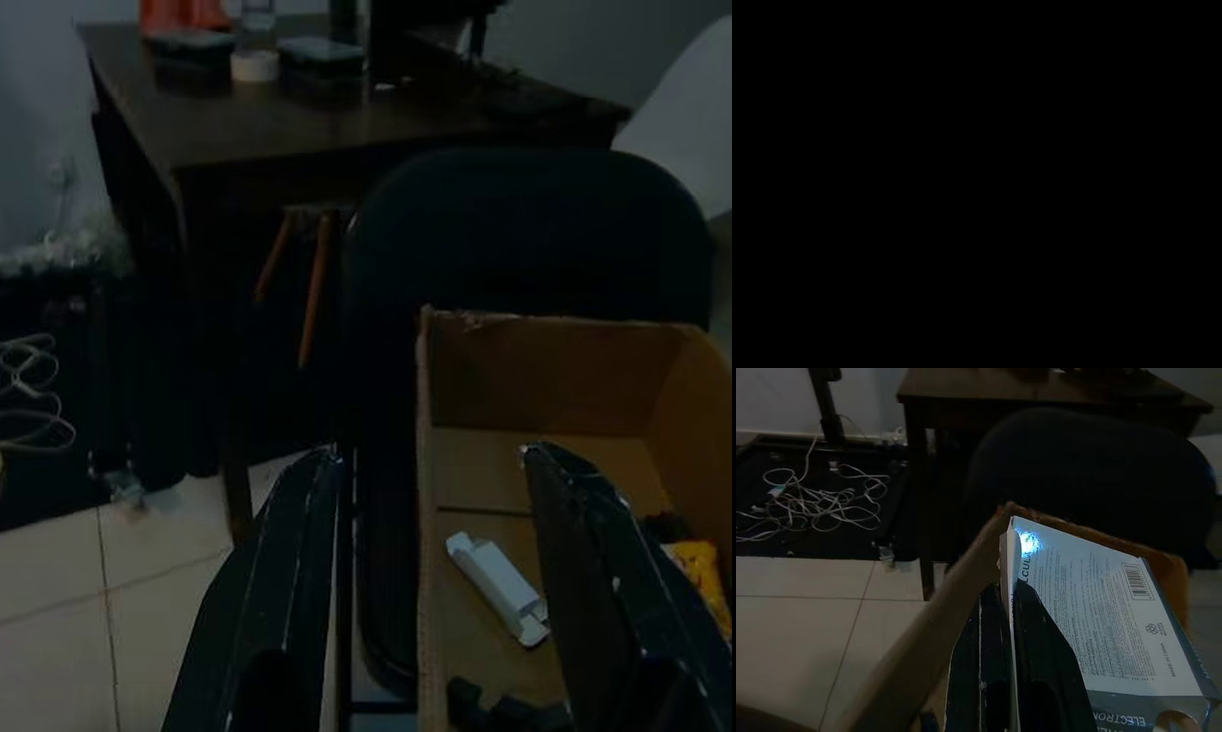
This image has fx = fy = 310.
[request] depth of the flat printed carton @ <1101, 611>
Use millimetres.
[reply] 134 millimetres
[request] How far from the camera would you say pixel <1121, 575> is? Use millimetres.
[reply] 152 millimetres
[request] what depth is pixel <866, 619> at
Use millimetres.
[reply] 988 millimetres
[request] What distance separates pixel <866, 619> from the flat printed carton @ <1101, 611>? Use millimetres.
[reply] 972 millimetres
